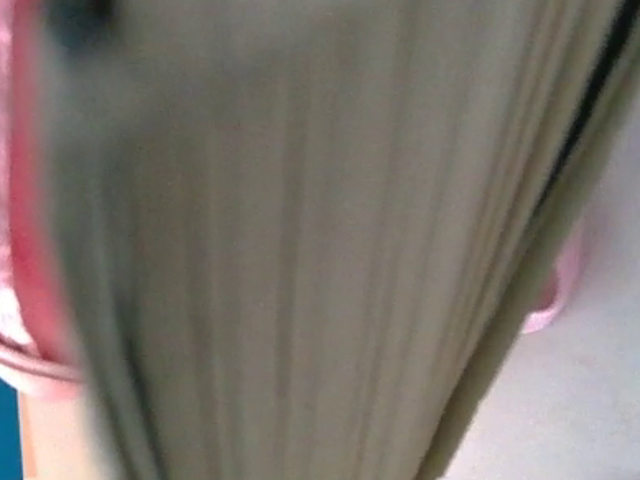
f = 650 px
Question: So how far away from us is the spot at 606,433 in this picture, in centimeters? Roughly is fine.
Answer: About 24 cm from the camera.

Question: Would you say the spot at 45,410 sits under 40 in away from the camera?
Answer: Yes.

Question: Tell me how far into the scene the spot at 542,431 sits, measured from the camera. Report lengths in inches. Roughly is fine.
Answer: The depth is 10 in.

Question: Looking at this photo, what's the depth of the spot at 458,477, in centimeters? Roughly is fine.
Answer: Somewhere near 30 cm.

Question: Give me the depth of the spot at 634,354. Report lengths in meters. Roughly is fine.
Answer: Roughly 0.23 m from the viewpoint.

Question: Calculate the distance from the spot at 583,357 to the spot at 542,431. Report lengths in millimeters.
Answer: Around 38 mm, point to point.

